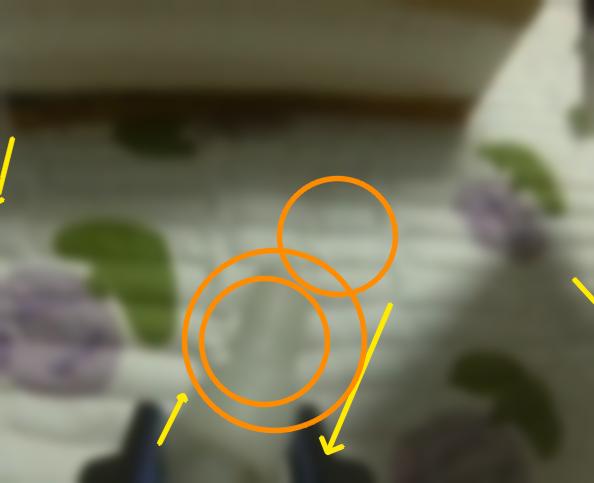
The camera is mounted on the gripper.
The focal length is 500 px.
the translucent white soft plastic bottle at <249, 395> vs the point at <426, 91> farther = point at <426, 91>
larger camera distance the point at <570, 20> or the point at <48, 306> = point at <570, 20>
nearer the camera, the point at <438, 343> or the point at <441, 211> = point at <438, 343>
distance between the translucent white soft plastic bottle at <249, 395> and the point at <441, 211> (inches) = 5
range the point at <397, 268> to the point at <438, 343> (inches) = 1
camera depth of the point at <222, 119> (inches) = 8
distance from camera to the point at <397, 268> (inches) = 7
